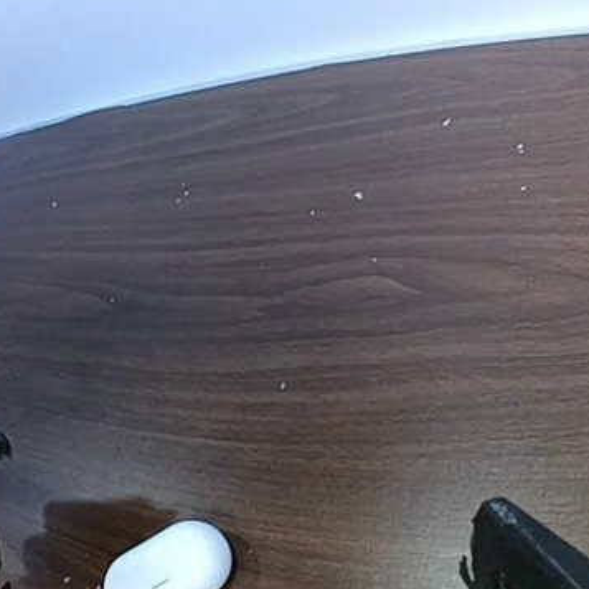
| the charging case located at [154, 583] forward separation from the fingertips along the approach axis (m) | 0.079 |
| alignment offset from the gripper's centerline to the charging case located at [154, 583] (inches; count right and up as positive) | (-1.4, -5.6) |
